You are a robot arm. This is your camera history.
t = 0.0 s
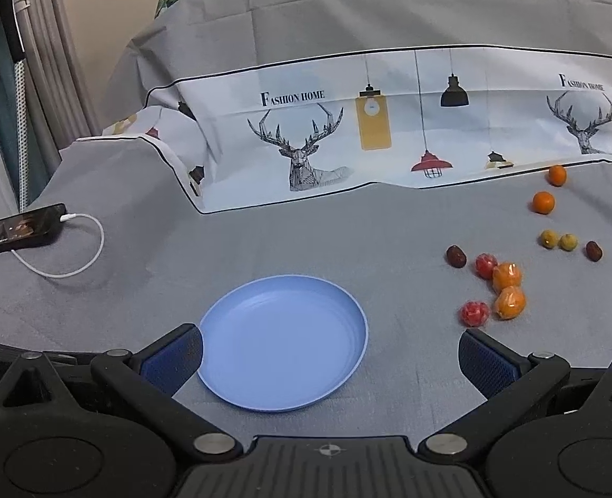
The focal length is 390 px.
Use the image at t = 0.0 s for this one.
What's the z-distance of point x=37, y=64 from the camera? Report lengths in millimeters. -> 697
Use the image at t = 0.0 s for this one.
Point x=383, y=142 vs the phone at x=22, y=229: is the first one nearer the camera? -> No
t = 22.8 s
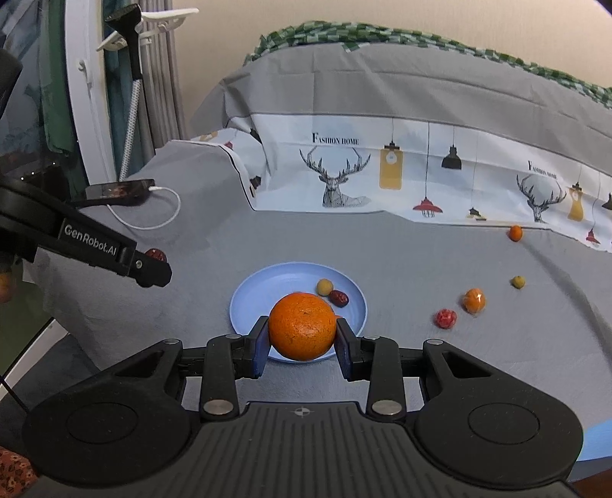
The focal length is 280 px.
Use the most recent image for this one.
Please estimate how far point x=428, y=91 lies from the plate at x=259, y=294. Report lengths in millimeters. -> 645
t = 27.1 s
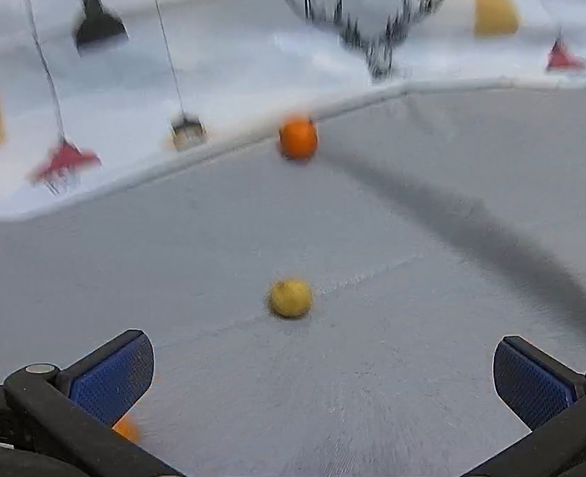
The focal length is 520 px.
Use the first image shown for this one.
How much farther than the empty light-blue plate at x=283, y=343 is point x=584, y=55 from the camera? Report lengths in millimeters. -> 143
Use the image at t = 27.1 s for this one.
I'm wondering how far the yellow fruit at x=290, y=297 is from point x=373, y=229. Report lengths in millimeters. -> 91
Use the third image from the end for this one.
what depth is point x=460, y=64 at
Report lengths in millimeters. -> 653
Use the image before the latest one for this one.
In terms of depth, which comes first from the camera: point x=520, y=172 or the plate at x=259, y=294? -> plate at x=259, y=294
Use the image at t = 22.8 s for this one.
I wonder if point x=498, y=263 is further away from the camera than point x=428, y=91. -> No
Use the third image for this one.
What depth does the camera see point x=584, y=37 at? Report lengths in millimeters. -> 585
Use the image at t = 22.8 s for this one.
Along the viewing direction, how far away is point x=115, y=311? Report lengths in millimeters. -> 305
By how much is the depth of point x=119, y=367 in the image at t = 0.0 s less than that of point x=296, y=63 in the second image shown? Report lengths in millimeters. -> 593
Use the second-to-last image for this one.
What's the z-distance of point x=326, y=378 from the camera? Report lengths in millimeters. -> 333
